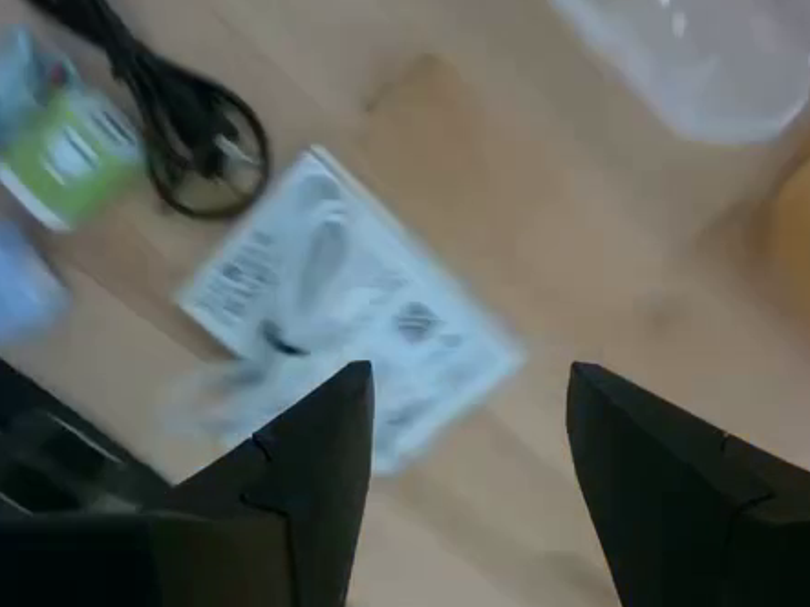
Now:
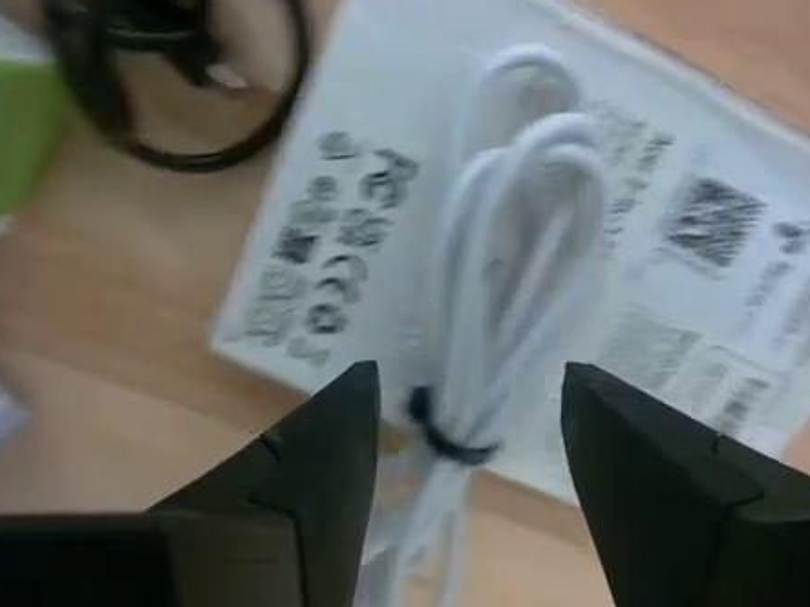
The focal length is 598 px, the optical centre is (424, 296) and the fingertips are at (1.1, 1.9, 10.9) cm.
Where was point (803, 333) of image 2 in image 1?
[447, 384]
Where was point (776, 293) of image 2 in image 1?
[437, 363]
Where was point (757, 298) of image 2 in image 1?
[427, 362]
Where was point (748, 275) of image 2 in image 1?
[426, 351]
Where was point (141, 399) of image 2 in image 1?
[133, 315]
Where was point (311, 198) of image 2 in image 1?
[244, 254]
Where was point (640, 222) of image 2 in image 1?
[384, 313]
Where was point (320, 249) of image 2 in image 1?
[242, 277]
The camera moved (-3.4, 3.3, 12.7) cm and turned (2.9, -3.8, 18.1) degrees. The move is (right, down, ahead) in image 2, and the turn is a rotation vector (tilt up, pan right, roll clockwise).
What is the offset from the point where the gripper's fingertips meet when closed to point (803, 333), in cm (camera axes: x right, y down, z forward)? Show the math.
Same point in image 1: (447, 384)
Lens distortion: small
Without the rotation = (447, 384) rotated by (-2.9, 3.8, -18.1) degrees = (518, 397)
Parallax in x = 518 - 803 = -285 px
Pixels from centre = 518 - 424 = 94 px
Depth = (focal length * move right - pixels from centre * move ahead) / parallax = (598 * (-3.4) - 94 * 12.7) / (-285) = (-2033.2 - 1193.8) / (-285) = -3227 / (-285) = 11.3 cm
Right of the camera = (x - centre x) * depth / focal length = (803 - 424) * 11.3 / 598 = 7.2 cm
Down from the camera = (y - centre y) * depth / focal length = (333 - 296) * 11.3 / 598 = 0.7 cm
From the fingertips = (right, down, depth) - fingertips = (7.2, 0.7, 11.3) - (1.1, 1.9, 10.9) = (6.1, -1.2, 0.4) cm
Would closing now pinch that exact spot? no
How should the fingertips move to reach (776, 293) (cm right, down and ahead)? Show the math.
Same point in image 1: (437, 363)
Lens distortion: small
Without the rotation = (437, 363) rotated by (-2.9, 3.8, -18.1) degrees = (502, 380)
Parallax in x = 502 - 776 = -274 px
Pixels from centre = 502 - 424 = 78 px
Depth = (focal length * move right - pixels from centre * move ahead) / parallax = (598 * (-3.4) - 78 * 12.7) / (-274) = (-2033.2 - 990.6) / (-274) = -3023.8 / (-274) = 11.0 cm
Right of the camera = (x - centre x) * depth / focal length = (776 - 424) * 11.0 / 598 = 6.5 cm
Down from the camera = (y - centre y) * depth / focal length = (293 - 296) * 11.0 / 598 = -0.1 cm
From the fingertips = (right, down, depth) - fingertips = (6.5, -0.1, 11.0) - (1.1, 1.9, 10.9) = (5.4, -2.0, 0.1) cm
Would closing now pinch that exact spot? no
